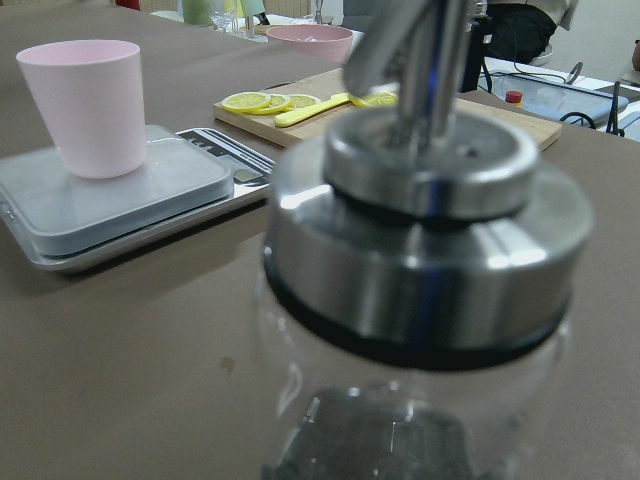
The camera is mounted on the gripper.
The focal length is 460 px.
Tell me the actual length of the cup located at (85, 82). 4.0in.
